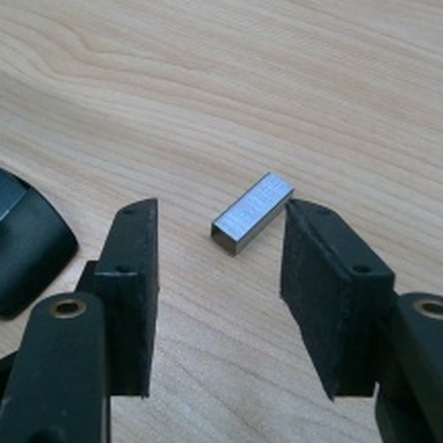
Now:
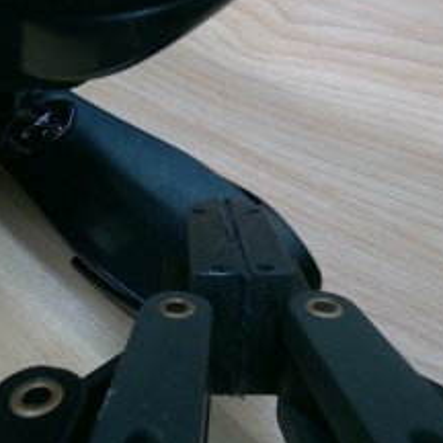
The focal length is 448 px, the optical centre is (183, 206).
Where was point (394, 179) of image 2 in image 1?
[146, 169]
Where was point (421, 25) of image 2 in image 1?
[186, 55]
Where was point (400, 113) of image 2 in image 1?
[159, 121]
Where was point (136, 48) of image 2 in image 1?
out of view
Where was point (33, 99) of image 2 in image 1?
out of view
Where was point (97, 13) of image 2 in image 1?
out of view
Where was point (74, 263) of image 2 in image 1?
out of view
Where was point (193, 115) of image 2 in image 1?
out of view
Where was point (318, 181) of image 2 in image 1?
[90, 173]
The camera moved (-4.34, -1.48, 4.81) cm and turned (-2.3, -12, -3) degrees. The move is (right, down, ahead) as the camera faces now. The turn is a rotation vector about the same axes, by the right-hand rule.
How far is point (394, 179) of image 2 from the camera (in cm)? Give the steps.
Match in image 1: (146, 169)
Lens distortion: small
Corrected for the turn = (146, 169) rotated by (2.3, 12, 3) degrees = (243, 151)
Parallax in x = 243 - 394 = -151 px
Pixels from centre = 243 - 183 = 60 px
Depth = (focal length * move right - pixels from centre * move ahead) / parallax = (448 * (-4.34) - 60 * 4.81) / (-151) = (-1944.32 - 288.6) / (-151) = -2232.92 / (-151) = 14.8 cm
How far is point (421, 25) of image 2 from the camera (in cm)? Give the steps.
Match in image 1: (186, 55)
Lens distortion: small
Corrected for the turn = (186, 55) rotated by (2.3, 12, 3) degrees = (291, 33)
Parallax in x = 291 - 421 = -130 px
Pixels from centre = 291 - 183 = 108 px
Depth = (focal length * move right - pixels from centre * move ahead) / parallax = (448 * (-4.34) - 108 * 4.81) / (-130) = (-1944.32 - 519.48) / (-130) = -2463.8 / (-130) = 19.0 cm
